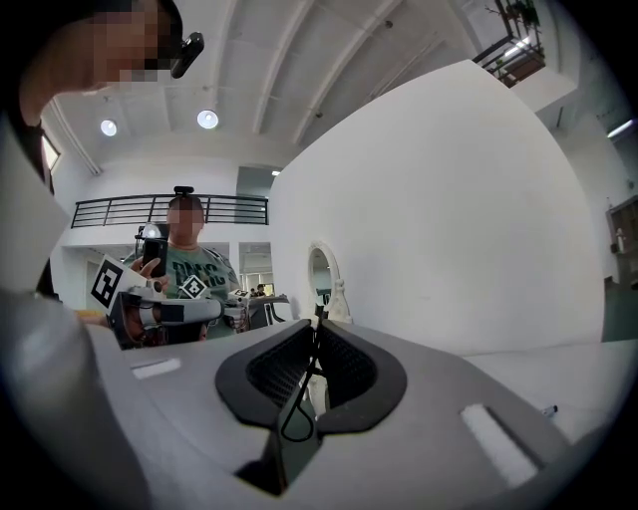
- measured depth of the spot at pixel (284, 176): 2.61 metres
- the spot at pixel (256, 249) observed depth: 3.76 metres
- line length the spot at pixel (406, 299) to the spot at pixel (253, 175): 5.27 metres
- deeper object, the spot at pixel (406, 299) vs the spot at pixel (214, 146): the spot at pixel (214, 146)
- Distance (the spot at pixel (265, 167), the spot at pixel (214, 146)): 1.87 metres
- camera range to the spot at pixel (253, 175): 4.41 metres
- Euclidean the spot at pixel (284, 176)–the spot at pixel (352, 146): 1.90 metres
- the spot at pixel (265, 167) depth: 4.46 metres
